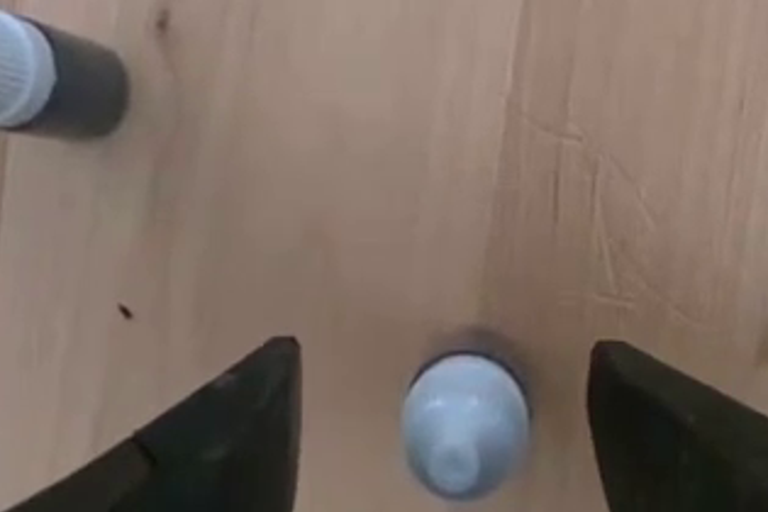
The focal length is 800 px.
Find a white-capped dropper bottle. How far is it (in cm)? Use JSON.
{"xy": [459, 420], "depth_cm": 9.5}
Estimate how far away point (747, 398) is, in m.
0.132
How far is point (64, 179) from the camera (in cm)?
15.3
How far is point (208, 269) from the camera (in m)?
0.148
